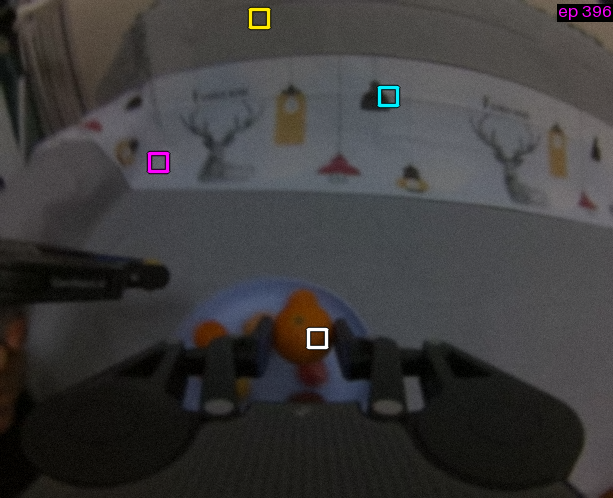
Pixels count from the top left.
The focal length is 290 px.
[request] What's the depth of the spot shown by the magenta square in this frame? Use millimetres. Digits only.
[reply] 566
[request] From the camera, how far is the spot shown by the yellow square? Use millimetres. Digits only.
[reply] 435
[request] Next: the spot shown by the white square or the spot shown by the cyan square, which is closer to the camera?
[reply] spot shown by the white square
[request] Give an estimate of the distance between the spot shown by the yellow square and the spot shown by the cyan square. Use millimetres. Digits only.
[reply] 316
